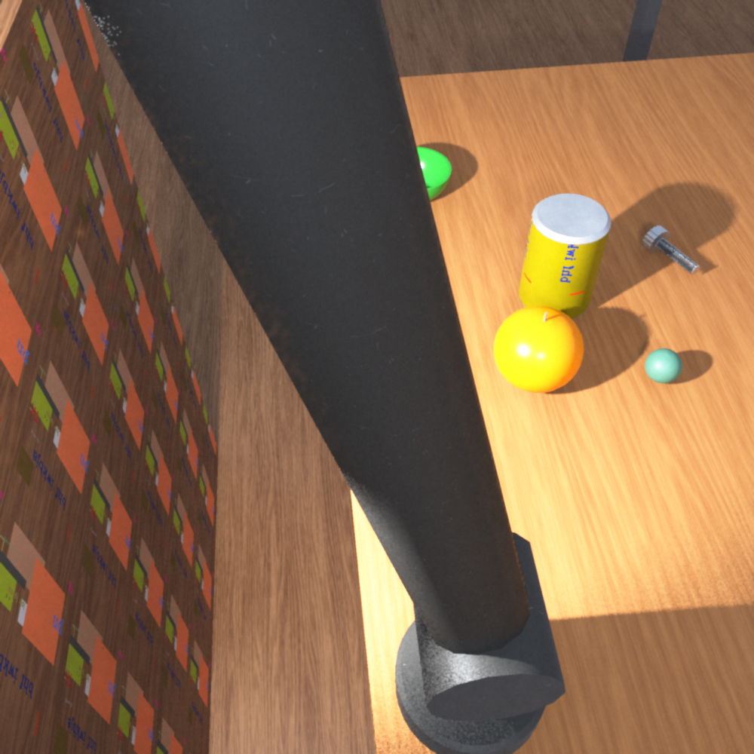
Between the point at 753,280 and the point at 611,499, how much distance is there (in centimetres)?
33.8

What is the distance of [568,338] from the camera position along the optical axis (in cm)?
68.5

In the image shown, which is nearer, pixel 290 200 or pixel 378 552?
pixel 290 200

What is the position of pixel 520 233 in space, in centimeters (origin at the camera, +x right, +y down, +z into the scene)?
(16.5, -16.5, 88.3)

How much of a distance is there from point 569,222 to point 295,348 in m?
0.553

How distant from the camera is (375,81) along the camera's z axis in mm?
177

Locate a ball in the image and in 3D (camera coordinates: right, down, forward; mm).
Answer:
(663, 366), at (266, -10, 715)

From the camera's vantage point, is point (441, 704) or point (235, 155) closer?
point (235, 155)

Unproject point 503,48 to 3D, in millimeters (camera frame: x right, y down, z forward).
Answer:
(485, -1260, 2960)

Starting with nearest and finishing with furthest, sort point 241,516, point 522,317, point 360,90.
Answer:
point 360,90 → point 522,317 → point 241,516

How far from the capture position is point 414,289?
0.219 meters

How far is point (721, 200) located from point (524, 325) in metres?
0.394

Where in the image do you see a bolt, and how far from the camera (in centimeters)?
(662, 243), 84.1 centimeters

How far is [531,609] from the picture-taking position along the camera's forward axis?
44.8 cm

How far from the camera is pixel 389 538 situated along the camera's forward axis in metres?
0.329

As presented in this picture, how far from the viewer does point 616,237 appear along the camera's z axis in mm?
877

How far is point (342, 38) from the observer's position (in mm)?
162

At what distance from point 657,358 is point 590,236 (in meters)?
0.130

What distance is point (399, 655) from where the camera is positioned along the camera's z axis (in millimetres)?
543
